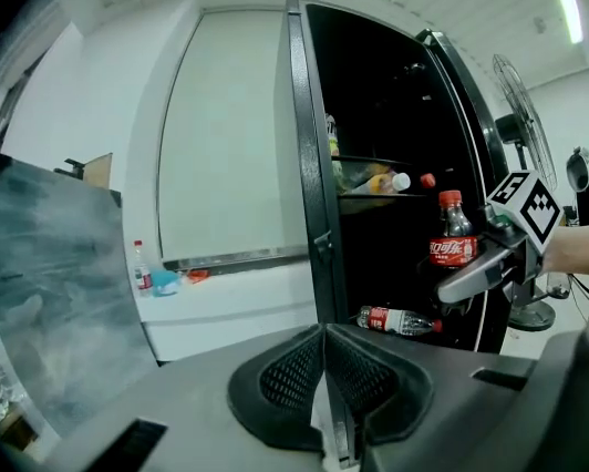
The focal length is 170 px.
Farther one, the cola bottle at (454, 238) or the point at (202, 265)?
The point at (202, 265) is farther.

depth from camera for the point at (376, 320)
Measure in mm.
Estimated at 379 millimetres.

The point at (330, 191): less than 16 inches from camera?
yes

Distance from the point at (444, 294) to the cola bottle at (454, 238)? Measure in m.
~0.070 metres

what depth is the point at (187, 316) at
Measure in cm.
Roughly 56.2 centimetres.

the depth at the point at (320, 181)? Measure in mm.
The depth is 164 millimetres.

